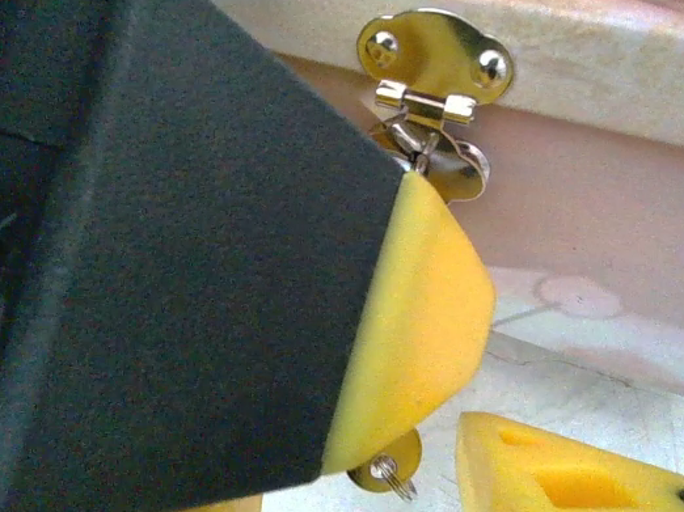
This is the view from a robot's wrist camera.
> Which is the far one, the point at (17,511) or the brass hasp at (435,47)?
the brass hasp at (435,47)
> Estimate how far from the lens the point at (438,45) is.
7.5 centimeters
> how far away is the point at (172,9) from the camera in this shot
4.8 centimeters
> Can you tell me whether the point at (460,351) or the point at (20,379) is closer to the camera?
the point at (20,379)
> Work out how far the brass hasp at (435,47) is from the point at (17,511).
7.4 centimeters
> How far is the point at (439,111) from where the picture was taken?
8.1 centimeters
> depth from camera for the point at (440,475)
18.9 centimeters
